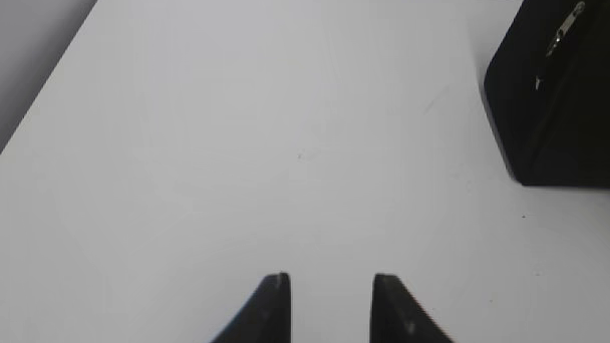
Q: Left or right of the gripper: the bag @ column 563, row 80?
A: Easy: right.
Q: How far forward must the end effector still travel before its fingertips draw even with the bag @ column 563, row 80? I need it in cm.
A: About 27.4cm, forward only.
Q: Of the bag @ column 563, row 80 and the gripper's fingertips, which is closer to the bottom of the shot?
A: The gripper's fingertips are closer to the bottom edge than the bag @ column 563, row 80.
